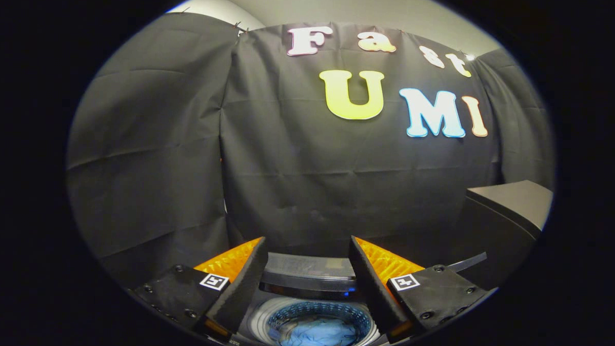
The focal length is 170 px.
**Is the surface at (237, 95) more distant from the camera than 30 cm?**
Yes.

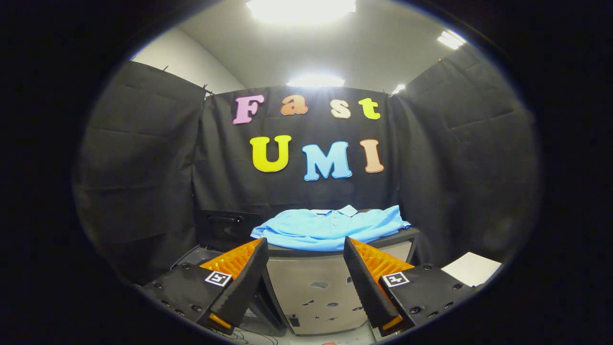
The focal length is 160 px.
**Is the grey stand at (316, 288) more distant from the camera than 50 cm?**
No.

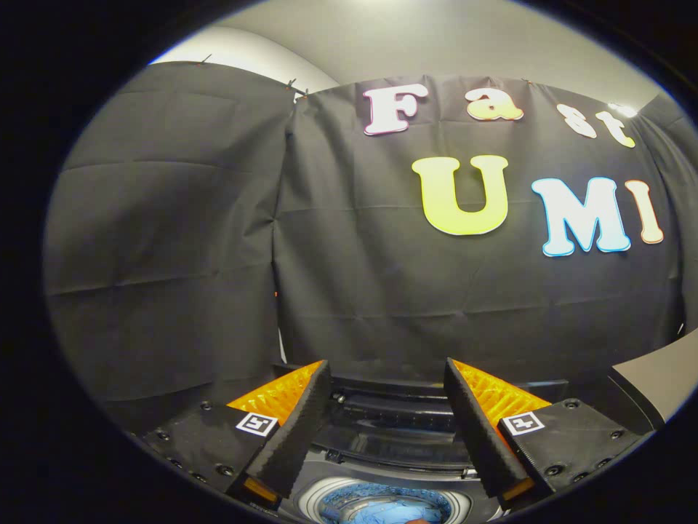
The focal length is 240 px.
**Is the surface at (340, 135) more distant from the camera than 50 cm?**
Yes.

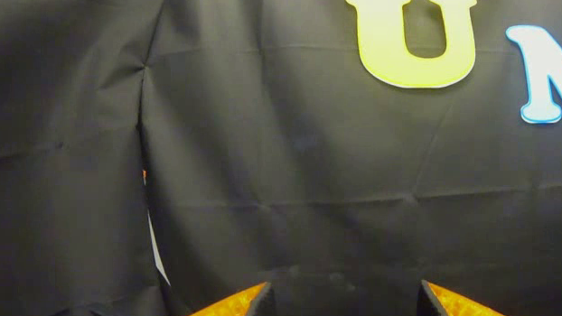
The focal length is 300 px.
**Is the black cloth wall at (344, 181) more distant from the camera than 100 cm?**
No.

